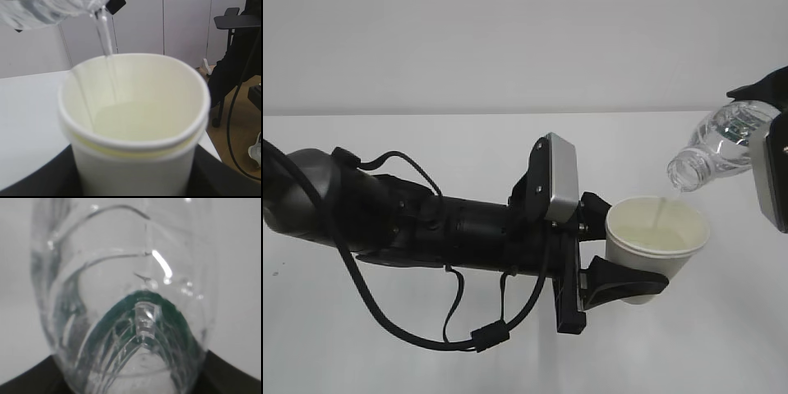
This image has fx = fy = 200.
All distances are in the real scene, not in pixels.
| point column 8, row 247–point column 227, row 314 distance | 0.348 m. |
| point column 223, row 304 distance from lens | 0.327 m. |
| point column 8, row 360 camera range | 0.333 m. |
